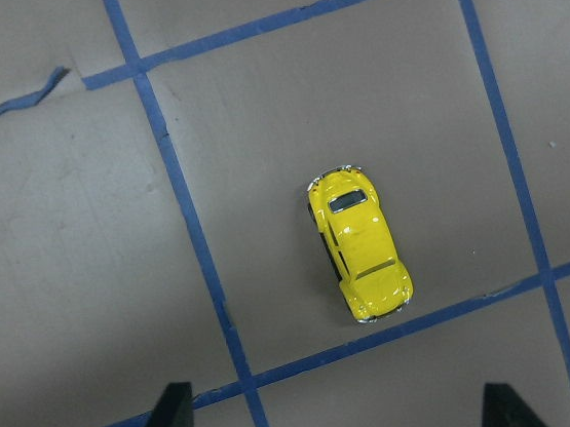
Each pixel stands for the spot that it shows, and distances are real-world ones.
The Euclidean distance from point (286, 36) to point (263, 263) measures 15 cm.
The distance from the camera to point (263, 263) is 32 cm.
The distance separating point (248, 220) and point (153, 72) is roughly 11 cm.
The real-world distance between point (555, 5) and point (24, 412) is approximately 46 cm.
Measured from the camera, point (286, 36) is 32 cm away.
